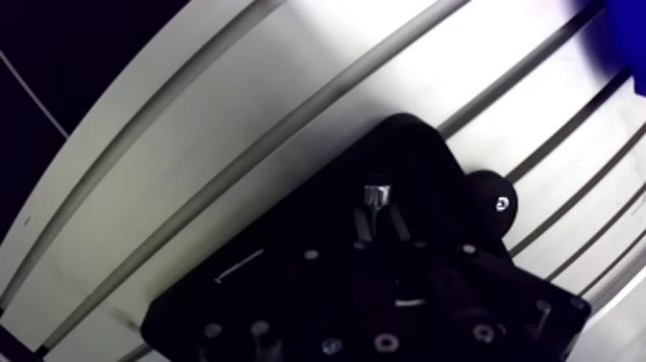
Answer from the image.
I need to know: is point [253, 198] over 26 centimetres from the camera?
No.
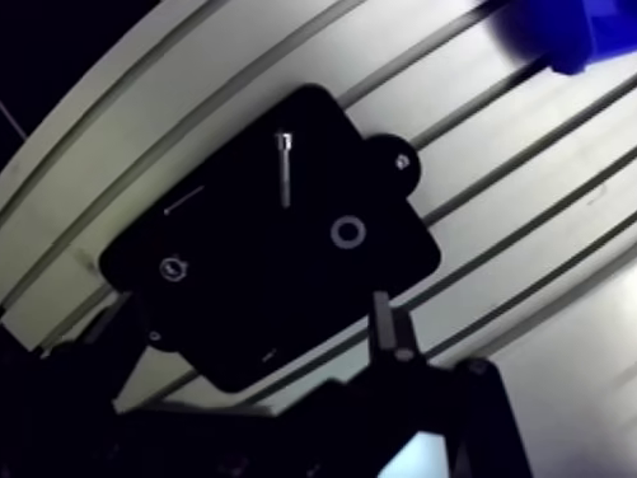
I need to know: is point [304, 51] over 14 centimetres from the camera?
Yes.
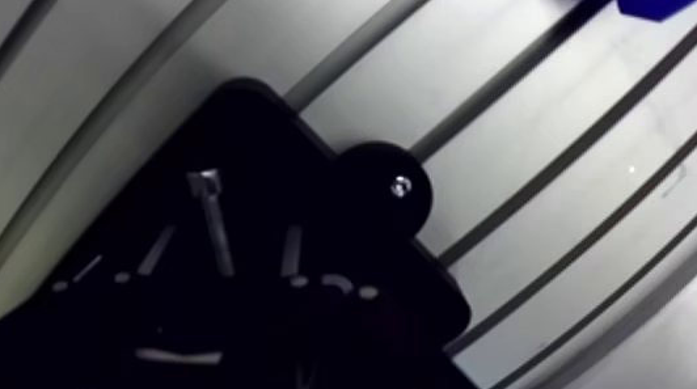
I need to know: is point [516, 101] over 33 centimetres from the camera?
No.
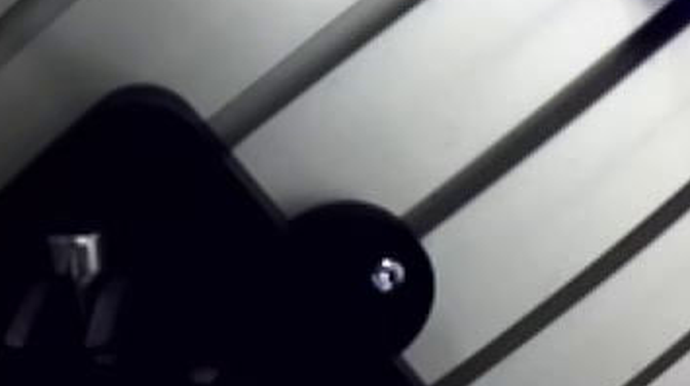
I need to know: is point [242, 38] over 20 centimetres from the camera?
No.
